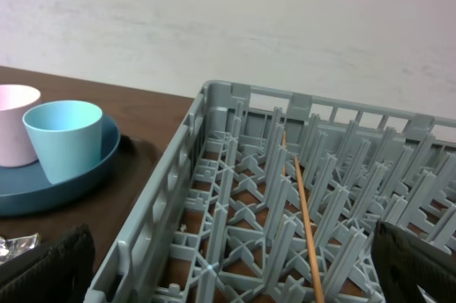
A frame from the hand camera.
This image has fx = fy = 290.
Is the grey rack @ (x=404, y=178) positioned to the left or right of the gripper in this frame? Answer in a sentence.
Compared with the jaws, the grey rack @ (x=404, y=178) is off to the right.
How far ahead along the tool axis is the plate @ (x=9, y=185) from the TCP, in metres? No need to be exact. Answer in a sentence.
Measured along the approach axis, the fingertips are short of the plate @ (x=9, y=185) by 0.20 metres.
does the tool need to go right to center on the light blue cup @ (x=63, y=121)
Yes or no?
no
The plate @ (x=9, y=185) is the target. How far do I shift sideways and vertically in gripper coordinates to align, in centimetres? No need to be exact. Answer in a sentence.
The in-plane displacement from the gripper axis to the plate @ (x=9, y=185) amounts to 25 centimetres left and 11 centimetres down.
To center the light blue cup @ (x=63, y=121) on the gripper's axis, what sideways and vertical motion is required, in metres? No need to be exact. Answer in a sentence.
The alignment correction needed for the light blue cup @ (x=63, y=121) in the gripper frame is 0.19 metres left and 0.05 metres down.
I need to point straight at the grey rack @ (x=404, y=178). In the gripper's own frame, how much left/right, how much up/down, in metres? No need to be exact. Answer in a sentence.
The sideways and vertical offset from the gripper's axis to the grey rack @ (x=404, y=178) is 0.27 metres right and 0.16 metres down.
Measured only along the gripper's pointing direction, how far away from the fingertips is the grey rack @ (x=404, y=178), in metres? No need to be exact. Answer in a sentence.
Projected onto the approach axis, the distance from the fingertips to the grey rack @ (x=404, y=178) comes to 0.30 metres.
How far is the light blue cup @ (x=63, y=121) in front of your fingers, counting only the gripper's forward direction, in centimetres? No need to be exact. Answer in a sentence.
Along the gripper's pointing direction, the light blue cup @ (x=63, y=121) lies ahead of the fingertips by 24 centimetres.
